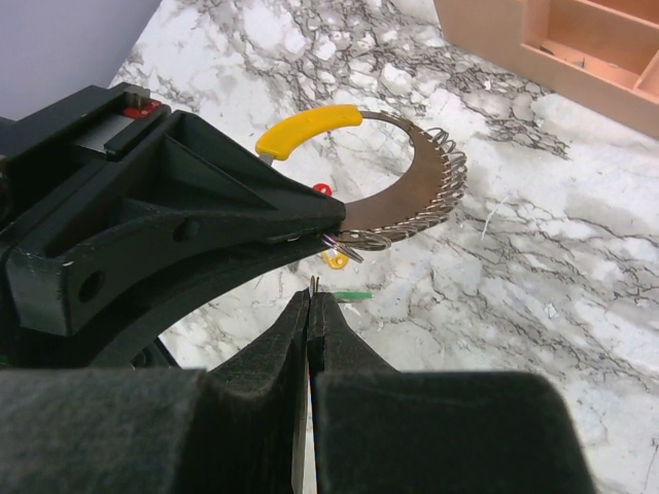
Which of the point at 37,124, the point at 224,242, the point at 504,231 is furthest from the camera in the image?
the point at 504,231

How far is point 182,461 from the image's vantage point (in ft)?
0.097

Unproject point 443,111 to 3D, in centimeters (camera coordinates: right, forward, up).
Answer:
(9.8, 35.4, 12.0)

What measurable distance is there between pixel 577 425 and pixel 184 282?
0.924 feet

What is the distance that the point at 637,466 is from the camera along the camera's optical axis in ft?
0.848

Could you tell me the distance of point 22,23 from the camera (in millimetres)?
501

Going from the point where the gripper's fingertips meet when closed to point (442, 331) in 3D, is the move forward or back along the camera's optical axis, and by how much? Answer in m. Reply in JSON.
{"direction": "forward", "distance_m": 0.174}

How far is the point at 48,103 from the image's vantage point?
0.574 metres

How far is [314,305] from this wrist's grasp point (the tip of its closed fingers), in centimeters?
2.3

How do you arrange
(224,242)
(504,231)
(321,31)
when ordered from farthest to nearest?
(321,31)
(504,231)
(224,242)

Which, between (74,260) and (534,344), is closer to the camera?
(74,260)

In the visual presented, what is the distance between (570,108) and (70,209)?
342 millimetres

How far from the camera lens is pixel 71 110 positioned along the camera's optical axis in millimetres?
120

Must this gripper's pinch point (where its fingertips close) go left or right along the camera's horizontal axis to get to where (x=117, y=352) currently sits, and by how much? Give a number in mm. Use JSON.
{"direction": "left", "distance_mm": 57}

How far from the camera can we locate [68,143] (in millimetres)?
115

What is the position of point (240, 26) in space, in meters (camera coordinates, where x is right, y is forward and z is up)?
(-0.108, 0.477, 0.264)

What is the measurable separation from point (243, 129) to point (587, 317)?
37.0 cm

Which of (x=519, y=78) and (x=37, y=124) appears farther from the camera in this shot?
(x=519, y=78)

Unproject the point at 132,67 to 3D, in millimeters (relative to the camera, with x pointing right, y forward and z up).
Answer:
(-275, 554, 251)

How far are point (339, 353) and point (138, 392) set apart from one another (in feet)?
0.190

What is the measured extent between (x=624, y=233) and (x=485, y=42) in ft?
0.592

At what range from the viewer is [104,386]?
0.033m

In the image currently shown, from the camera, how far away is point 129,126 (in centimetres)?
13.5

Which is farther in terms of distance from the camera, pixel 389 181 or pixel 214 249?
pixel 389 181

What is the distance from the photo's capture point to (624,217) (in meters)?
0.284

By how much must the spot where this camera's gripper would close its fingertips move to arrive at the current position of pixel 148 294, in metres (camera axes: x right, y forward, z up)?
(-0.050, -0.023, 0.004)

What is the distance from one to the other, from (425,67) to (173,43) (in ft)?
1.140
